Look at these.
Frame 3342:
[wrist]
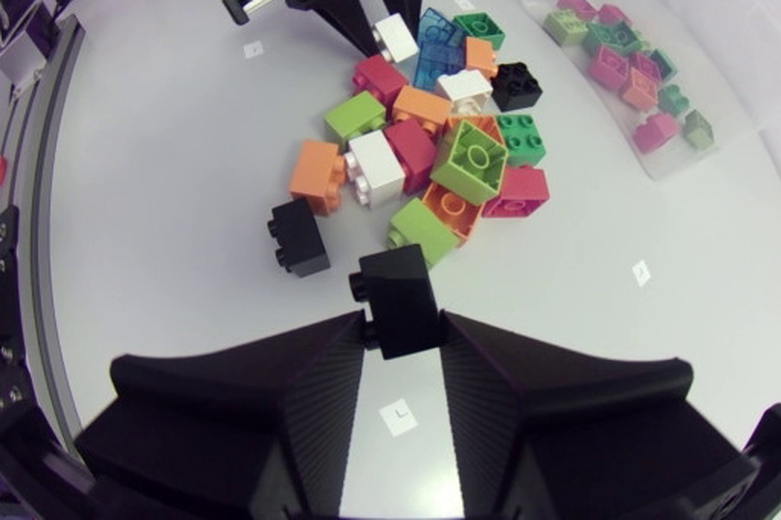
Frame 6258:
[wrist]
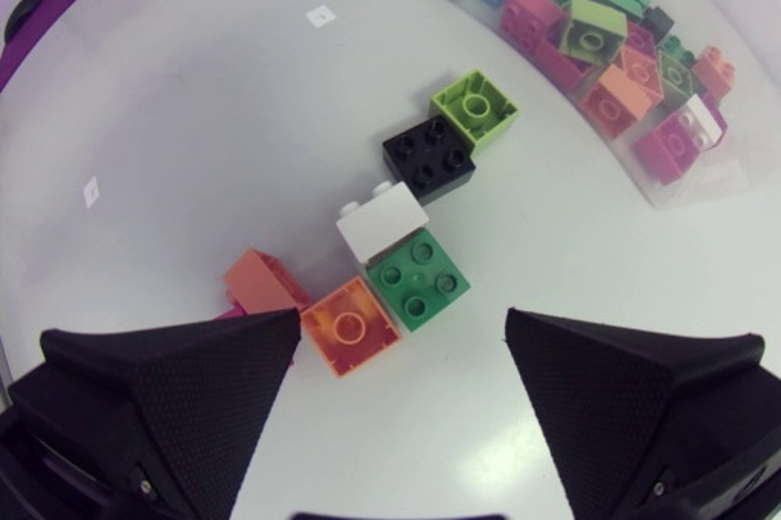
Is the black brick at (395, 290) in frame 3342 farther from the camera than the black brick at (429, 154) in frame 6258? nope
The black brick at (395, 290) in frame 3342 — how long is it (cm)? 3
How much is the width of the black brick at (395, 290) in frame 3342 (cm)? 2
